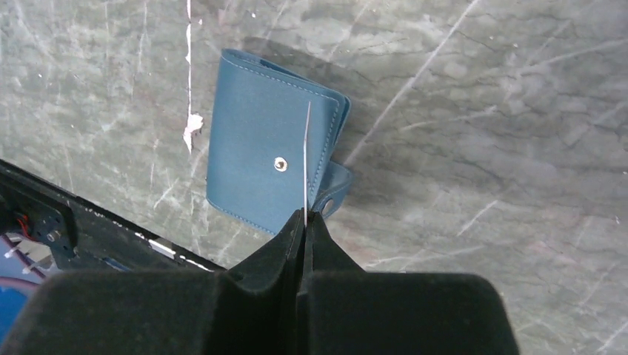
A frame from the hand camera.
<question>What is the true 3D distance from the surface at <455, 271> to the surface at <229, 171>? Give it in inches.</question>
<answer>6.1 inches.</answer>
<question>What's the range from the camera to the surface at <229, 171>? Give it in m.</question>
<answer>0.202 metres.</answer>
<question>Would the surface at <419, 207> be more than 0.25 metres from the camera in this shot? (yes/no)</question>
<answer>No.</answer>
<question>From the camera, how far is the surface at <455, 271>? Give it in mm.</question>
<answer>198 millimetres.</answer>
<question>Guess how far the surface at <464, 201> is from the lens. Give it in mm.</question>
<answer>177 millimetres.</answer>
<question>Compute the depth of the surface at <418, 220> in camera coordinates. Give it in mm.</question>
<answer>192 millimetres.</answer>
